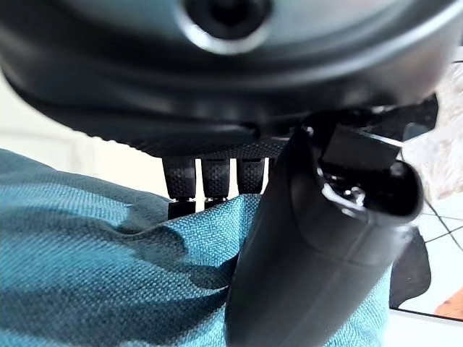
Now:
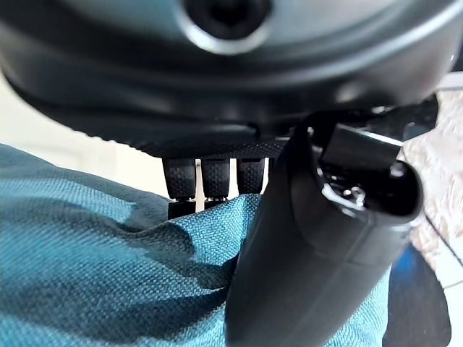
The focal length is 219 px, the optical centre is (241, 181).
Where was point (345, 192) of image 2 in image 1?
on the gripper
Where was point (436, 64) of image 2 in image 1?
on the gripper
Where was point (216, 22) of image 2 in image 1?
on the gripper
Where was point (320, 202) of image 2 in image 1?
on the gripper
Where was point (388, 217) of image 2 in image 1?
on the gripper
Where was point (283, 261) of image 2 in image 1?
on the gripper
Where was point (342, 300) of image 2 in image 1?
on the gripper
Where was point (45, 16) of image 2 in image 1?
on the gripper
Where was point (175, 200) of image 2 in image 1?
on the gripper
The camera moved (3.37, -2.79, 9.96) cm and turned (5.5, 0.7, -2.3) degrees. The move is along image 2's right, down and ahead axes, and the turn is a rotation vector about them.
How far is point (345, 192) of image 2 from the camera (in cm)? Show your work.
Match in image 1: it moves with the camera, so can't triangulate
Depth by eye ≈ 6.2 cm
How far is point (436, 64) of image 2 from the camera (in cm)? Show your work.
Match in image 1: it moves with the camera, so can't triangulate
Depth by eye ≈ 5.5 cm
